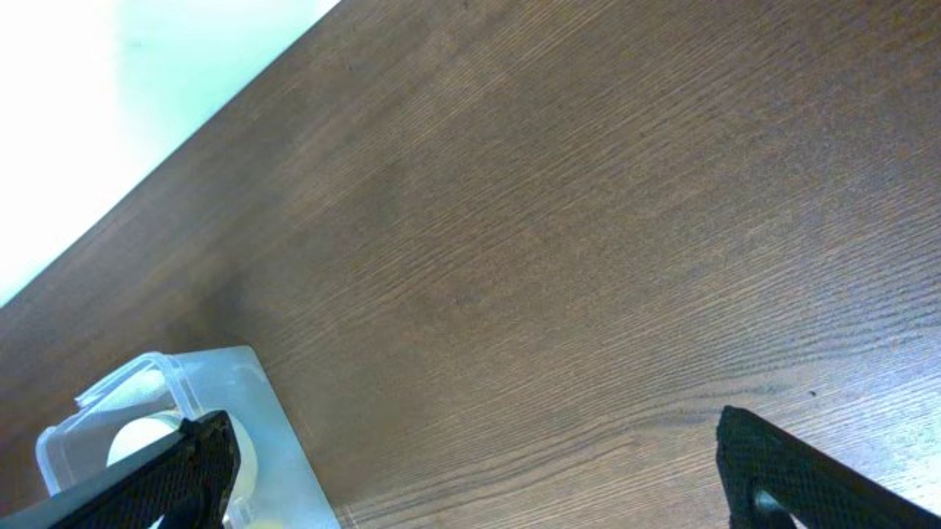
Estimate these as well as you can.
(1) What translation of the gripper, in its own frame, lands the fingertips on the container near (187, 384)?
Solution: 21.3 cm to the left; 16.2 cm down; 21.5 cm forward
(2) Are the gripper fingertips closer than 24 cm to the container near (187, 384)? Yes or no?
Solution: No
